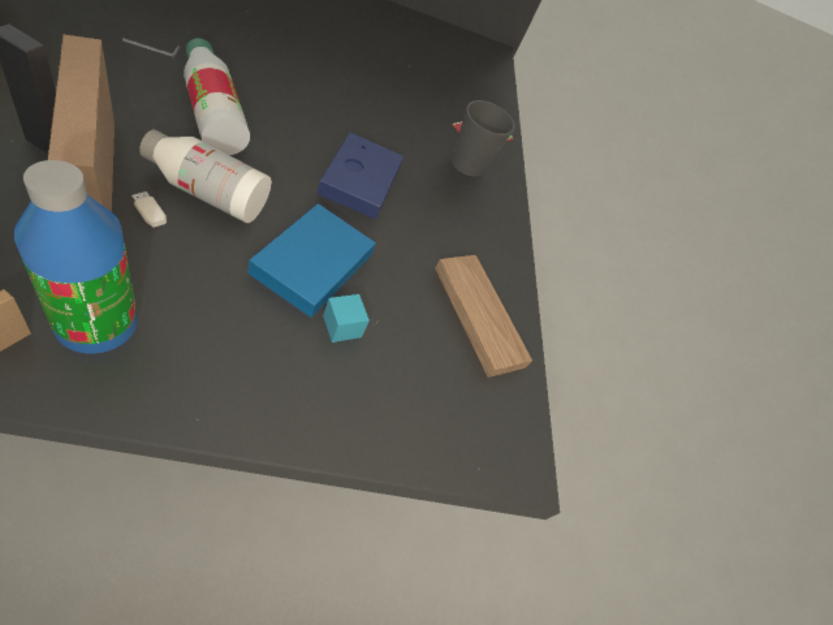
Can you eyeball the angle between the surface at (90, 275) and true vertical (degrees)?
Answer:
0
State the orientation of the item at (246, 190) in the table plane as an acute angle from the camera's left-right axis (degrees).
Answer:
21
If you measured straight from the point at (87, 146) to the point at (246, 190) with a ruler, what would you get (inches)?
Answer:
5.2
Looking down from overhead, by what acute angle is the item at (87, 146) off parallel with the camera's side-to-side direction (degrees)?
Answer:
74
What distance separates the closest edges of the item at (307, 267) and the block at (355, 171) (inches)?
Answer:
1.4
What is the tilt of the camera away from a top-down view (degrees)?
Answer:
39
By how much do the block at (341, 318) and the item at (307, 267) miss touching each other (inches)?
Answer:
0.3
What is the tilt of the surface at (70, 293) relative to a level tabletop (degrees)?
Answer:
90
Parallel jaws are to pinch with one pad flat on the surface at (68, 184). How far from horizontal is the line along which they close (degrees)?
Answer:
89
